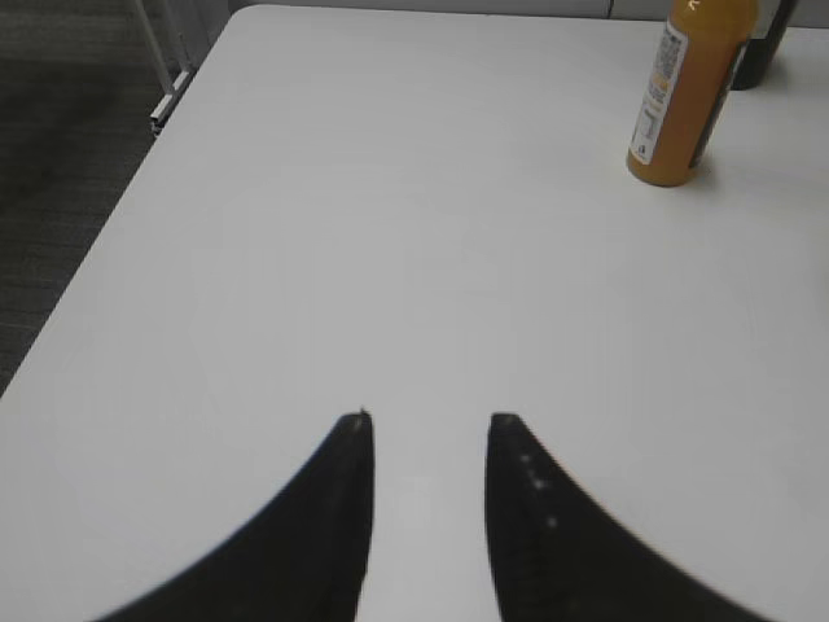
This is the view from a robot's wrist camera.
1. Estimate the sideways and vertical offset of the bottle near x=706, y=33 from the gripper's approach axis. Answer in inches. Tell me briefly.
Shift 7.0 inches to the right and 3.3 inches up.
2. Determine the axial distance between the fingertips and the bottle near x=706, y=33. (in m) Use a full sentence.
The forward offset of the bottle near x=706, y=33 from the gripper's fingertips along the gripper's axis is 0.337 metres.
